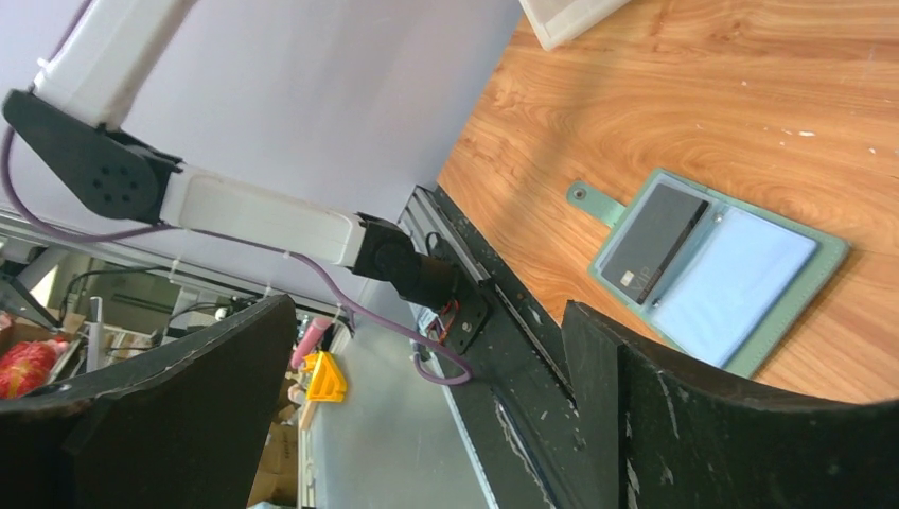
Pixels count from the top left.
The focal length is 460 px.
**Question:** Of two statements, 'the pale teal card holder at <742, 278> is left of the centre' and 'the pale teal card holder at <742, 278> is right of the centre', which is false, the second or the first?
**Answer:** the first

**Question:** Does moving the pale teal card holder at <742, 278> to the image centre require decreasing its x-coordinate?
**Answer:** yes

